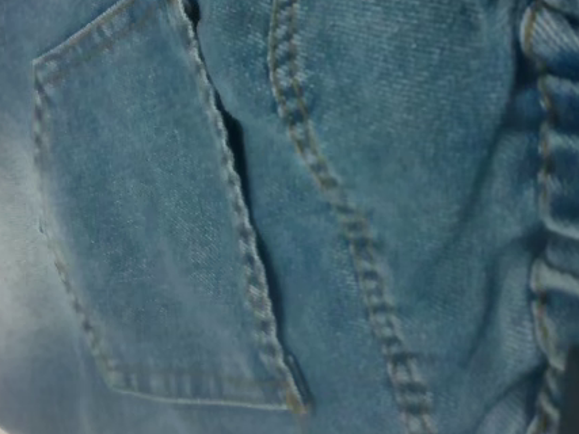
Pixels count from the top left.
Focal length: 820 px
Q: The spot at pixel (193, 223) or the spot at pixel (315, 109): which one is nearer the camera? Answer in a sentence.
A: In the comparison between the spot at pixel (193, 223) and the spot at pixel (315, 109), the closer to the camera is the spot at pixel (315, 109).
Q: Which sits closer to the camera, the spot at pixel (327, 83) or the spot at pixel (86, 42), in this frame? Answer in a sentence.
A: Checking the spot at pixel (327, 83) against the spot at pixel (86, 42), the one with less depth is the spot at pixel (327, 83).
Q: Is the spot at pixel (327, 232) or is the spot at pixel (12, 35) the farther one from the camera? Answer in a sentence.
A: Comparing how far the spot at pixel (327, 232) and the spot at pixel (12, 35) are from the camera, the farther is the spot at pixel (12, 35).
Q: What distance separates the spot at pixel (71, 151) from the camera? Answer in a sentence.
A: The spot at pixel (71, 151) lies at roughly 27.6cm from the camera.
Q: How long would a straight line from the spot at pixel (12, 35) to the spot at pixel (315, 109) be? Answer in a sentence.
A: The actual distance between the spot at pixel (12, 35) and the spot at pixel (315, 109) is close to 15.1cm.
